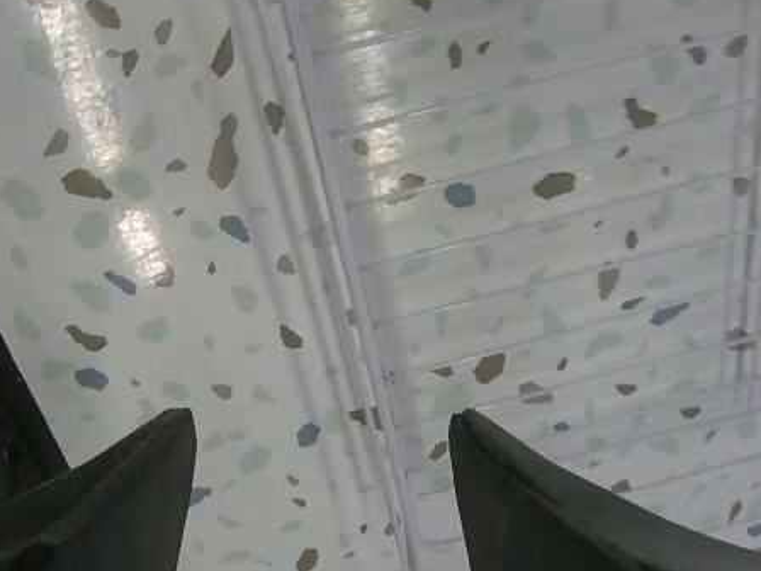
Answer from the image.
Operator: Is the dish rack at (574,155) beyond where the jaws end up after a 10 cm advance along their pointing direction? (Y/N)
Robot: Y
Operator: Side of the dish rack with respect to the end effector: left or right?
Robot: right
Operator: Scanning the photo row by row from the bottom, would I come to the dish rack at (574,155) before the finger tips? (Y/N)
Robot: N
